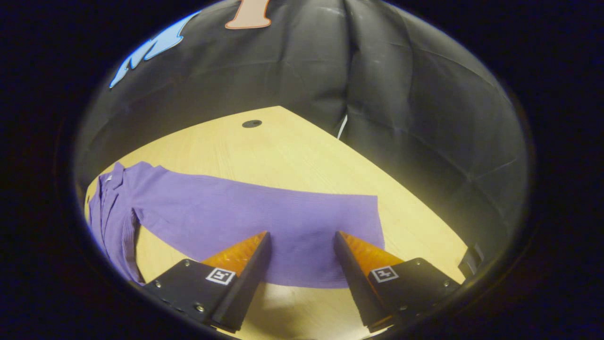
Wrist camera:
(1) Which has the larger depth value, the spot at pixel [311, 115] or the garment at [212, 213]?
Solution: spot at pixel [311, 115]
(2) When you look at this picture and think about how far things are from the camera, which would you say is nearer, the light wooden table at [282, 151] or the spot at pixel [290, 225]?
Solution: spot at pixel [290, 225]
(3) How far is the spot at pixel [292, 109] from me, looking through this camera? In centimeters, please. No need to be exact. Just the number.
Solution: 53
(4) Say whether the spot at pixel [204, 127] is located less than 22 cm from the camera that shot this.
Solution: Nope.
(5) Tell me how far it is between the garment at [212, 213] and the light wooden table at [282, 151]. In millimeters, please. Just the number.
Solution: 148
